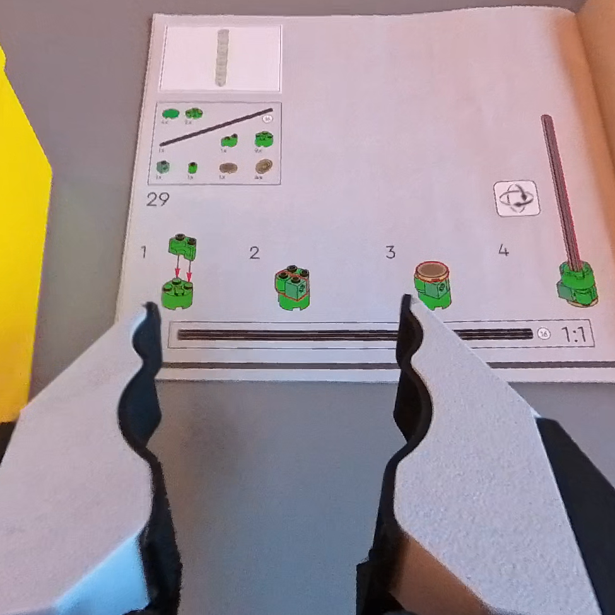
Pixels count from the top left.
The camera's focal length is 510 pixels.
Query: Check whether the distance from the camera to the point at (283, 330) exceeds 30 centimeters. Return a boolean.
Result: False
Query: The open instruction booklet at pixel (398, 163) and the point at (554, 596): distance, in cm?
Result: Roughly 18.1 centimeters.
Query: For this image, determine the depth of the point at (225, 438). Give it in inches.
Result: Roughly 6.6 inches.
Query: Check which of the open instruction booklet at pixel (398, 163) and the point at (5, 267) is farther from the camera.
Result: The open instruction booklet at pixel (398, 163).
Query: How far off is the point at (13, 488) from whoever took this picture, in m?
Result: Roughly 0.074 meters.
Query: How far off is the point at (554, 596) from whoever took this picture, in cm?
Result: Roughly 6.2 centimeters.
